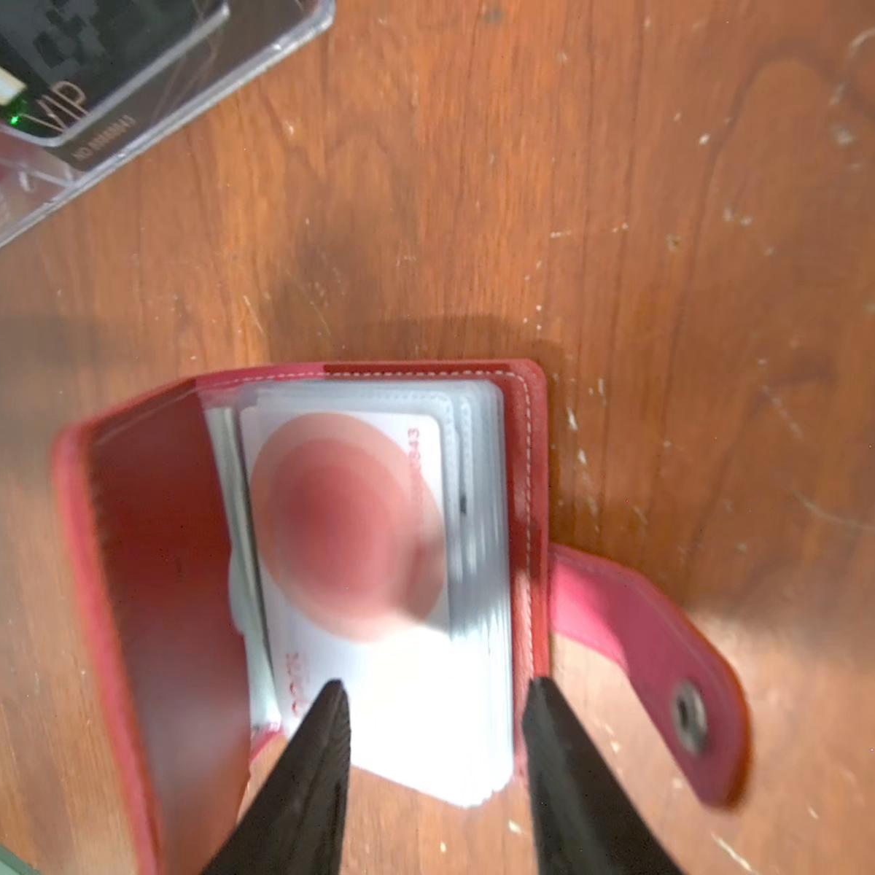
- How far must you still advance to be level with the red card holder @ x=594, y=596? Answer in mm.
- 19 mm
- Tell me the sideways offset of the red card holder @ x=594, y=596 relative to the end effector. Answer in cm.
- 3.5 cm to the right
